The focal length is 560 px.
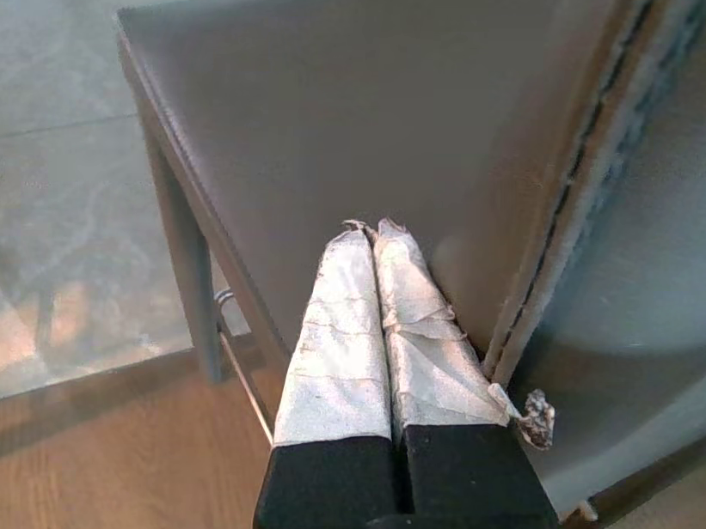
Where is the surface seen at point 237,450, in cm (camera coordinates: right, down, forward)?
(-15.8, 25.7, 75.2)

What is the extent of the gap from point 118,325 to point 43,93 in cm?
58.6

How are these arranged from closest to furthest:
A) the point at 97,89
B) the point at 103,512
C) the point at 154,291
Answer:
the point at 103,512
the point at 154,291
the point at 97,89

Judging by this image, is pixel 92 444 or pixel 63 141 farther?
pixel 63 141

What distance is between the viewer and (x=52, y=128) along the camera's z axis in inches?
41.22

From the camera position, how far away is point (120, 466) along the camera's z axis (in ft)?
2.336

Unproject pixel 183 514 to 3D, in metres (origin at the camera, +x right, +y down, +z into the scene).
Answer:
(-0.217, 0.322, 0.693)

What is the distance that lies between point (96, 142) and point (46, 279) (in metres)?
0.318

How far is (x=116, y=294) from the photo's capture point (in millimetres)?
859

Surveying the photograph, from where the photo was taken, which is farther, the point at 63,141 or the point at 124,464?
the point at 63,141

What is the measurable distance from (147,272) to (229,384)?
0.784 ft

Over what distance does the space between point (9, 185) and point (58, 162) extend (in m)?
0.094

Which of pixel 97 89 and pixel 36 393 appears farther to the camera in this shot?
pixel 97 89

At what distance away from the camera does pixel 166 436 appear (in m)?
0.746

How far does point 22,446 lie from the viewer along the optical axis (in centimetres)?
70.5

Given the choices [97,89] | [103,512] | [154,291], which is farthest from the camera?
[97,89]

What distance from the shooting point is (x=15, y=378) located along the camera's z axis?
75.4cm

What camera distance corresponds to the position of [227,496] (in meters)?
0.715

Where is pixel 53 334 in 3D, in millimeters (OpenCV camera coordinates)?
(-446, 105, 803)

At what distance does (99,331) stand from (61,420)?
0.142 metres

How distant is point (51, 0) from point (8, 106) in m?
0.394

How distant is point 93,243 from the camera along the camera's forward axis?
90.7cm

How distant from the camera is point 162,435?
0.746 m
